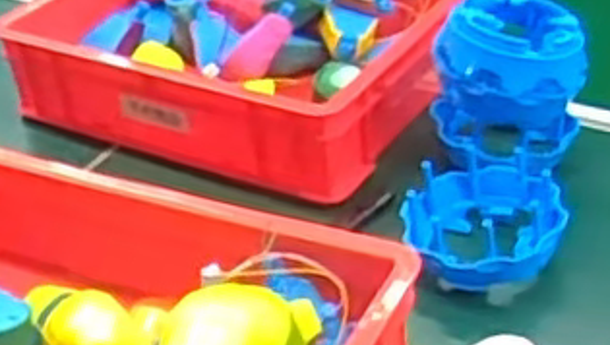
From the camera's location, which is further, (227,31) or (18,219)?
(227,31)

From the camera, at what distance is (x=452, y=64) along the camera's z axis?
75.1cm

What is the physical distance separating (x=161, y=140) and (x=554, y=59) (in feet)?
1.028

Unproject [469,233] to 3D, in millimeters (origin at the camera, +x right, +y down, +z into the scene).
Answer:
(114, 42, 755)

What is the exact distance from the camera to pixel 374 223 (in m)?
0.778

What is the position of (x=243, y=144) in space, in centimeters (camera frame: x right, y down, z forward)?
(-4.6, -2.1, 81.8)

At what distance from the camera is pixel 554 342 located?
0.675 m

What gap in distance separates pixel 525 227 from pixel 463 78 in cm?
11.0

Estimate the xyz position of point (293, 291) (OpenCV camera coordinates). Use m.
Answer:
(-0.006, 0.067, 0.620)

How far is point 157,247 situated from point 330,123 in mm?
144

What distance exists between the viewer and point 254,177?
82.4 centimetres

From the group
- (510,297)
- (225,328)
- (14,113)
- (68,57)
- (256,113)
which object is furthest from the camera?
(14,113)

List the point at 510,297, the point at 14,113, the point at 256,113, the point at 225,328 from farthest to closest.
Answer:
the point at 14,113, the point at 256,113, the point at 510,297, the point at 225,328

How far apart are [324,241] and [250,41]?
304 mm

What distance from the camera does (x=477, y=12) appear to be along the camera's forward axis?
754 mm

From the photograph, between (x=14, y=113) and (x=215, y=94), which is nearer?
(x=215, y=94)

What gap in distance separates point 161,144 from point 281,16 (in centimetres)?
14.7

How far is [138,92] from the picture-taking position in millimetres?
831

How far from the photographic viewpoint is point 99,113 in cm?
87.8

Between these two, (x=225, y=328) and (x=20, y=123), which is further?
(x=20, y=123)

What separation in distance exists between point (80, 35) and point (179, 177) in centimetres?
19.4

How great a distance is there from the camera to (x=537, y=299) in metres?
0.706

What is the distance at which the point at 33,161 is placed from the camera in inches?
28.54
